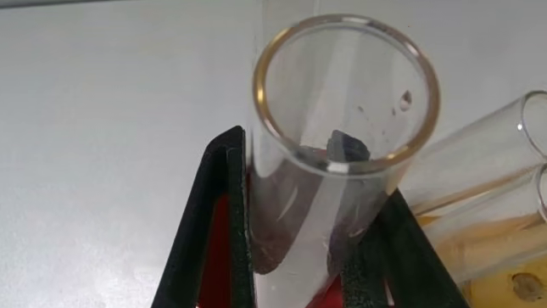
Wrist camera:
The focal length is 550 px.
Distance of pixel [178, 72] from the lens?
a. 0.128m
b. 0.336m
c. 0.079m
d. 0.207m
b. 0.336m
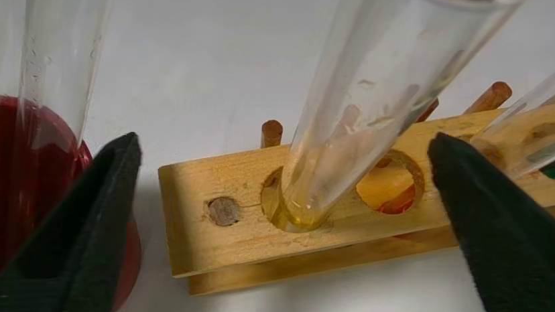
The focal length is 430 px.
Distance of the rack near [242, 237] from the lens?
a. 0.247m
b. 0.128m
b. 0.128m
